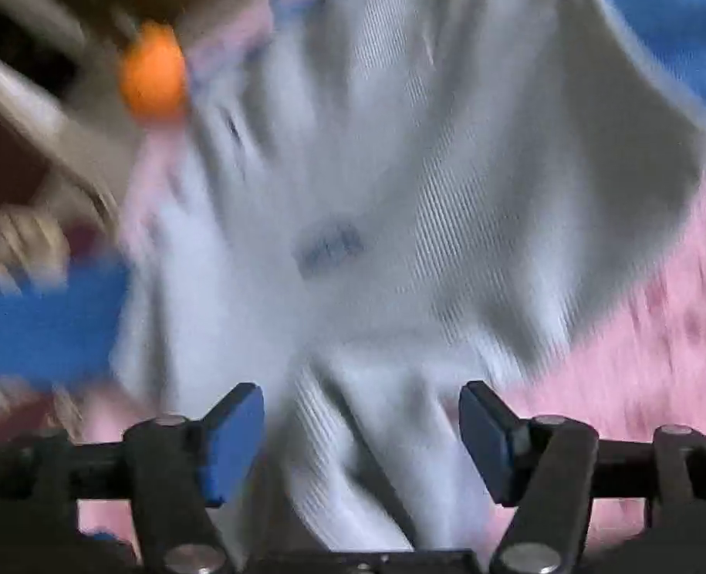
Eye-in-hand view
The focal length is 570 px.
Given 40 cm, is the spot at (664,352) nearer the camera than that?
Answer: Yes
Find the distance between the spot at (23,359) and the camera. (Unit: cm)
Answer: Roughly 55.9 cm
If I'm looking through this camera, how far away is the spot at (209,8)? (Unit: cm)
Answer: Roughly 222.3 cm
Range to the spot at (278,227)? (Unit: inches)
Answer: Roughly 17.7 in
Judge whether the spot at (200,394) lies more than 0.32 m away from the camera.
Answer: Yes
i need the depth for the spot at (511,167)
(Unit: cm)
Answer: Roughly 31.8 cm
